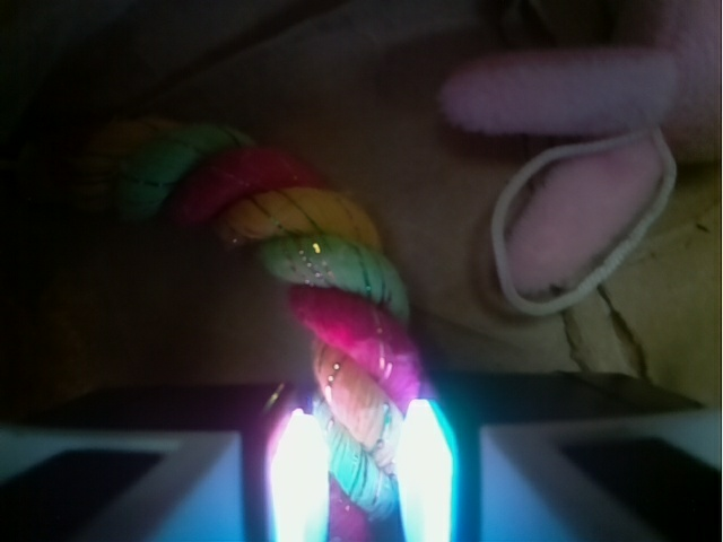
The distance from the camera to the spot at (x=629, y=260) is 0.068 m.
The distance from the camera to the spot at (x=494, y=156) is 0.072 m.
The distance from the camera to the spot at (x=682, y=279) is 0.066 m.
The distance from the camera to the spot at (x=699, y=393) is 0.065 m.
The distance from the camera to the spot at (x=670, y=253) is 0.067 m.
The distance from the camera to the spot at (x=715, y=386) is 0.064 m.
